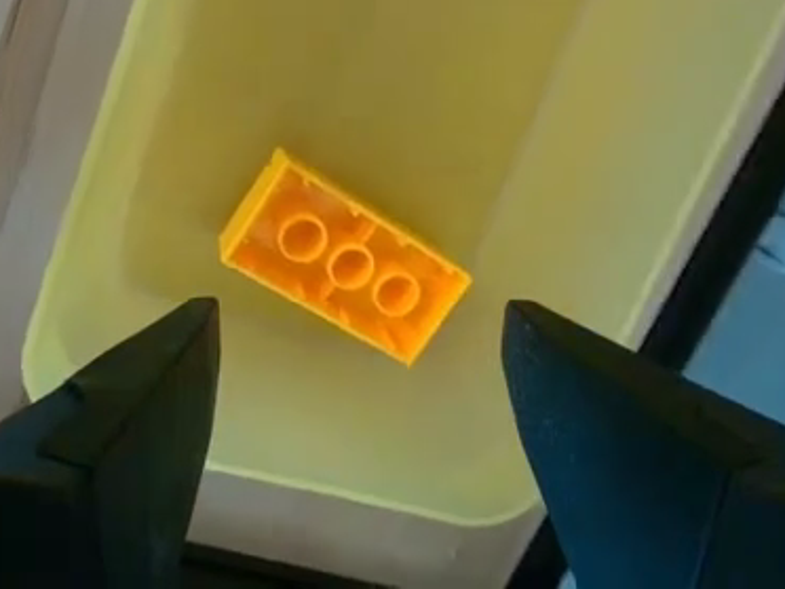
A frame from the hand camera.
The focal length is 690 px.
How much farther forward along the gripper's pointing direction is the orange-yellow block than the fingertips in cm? 7.8
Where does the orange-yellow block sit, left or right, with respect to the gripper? left
